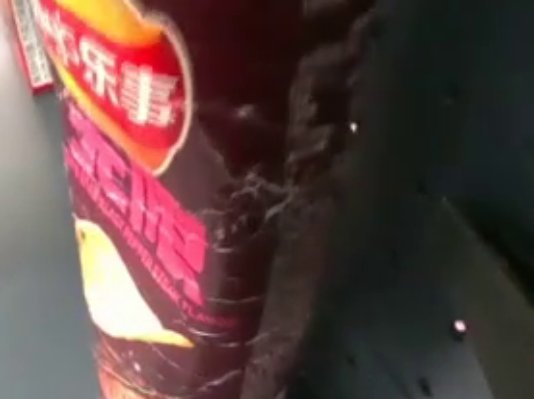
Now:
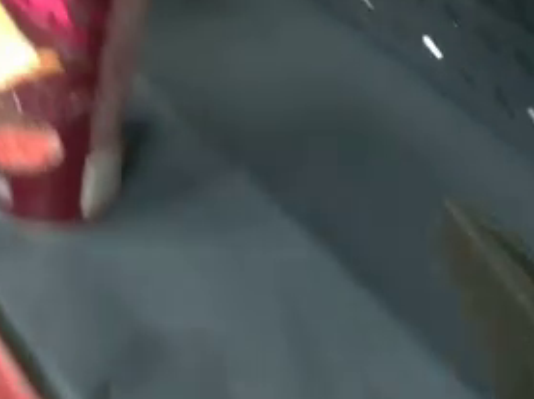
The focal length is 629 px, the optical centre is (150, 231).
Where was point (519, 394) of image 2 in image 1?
on the gripper
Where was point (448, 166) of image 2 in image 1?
out of view
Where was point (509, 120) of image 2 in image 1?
out of view
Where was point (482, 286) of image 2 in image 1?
on the gripper
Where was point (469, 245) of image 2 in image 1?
on the gripper
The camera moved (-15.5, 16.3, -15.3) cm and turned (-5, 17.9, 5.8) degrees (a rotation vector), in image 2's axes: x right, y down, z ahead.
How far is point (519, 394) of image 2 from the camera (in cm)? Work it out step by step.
In image 1: it moves with the camera, so can't triangulate
Estimated depth ≈ 9.5 cm
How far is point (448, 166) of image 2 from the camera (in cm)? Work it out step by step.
In image 1: out of view, so can't triangulate
Estimated depth ≈ 36.3 cm
